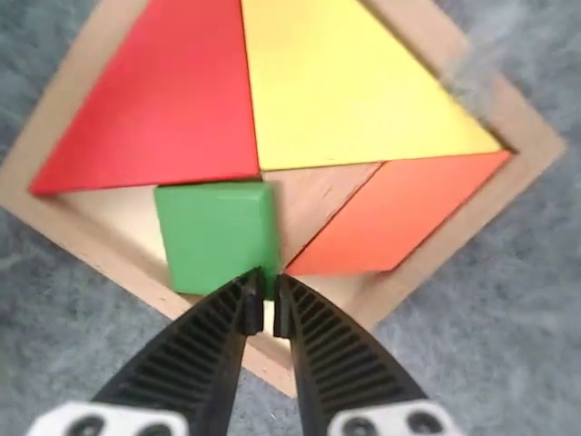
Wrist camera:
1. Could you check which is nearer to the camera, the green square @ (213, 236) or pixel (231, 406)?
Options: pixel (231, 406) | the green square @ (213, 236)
pixel (231, 406)
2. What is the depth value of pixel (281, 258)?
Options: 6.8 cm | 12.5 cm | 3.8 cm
12.5 cm
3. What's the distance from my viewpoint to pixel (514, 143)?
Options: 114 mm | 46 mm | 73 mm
114 mm
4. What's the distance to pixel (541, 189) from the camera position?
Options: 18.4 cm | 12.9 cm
12.9 cm
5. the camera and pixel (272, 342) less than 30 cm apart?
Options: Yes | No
Yes
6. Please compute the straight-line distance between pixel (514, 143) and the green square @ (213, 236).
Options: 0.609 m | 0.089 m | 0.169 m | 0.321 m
0.089 m
